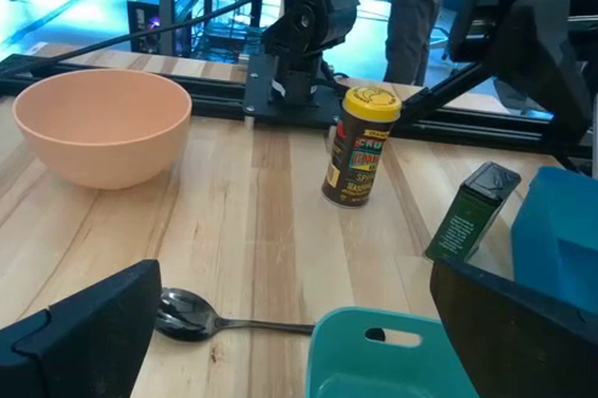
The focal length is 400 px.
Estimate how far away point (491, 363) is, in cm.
8.4
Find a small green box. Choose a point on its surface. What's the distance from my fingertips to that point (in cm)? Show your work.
Where the fingertips would meet: at (303, 277), depth ≈ 11.0 cm
Small green box: at (473, 213), depth ≈ 30.4 cm
Forward = object depth − fingertip depth = 30.4 − 11.0 = 19.4 cm
Right of the fingertips ≈ 15.0 cm
Down from the fingertips ≈ -1.5 cm
Straight-line distance = √(forward² + right² + down²) = √(19.4² + 15.0² + (-1.5)²) = 24.6 cm
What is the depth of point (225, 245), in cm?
33.7
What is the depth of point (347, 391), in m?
0.24
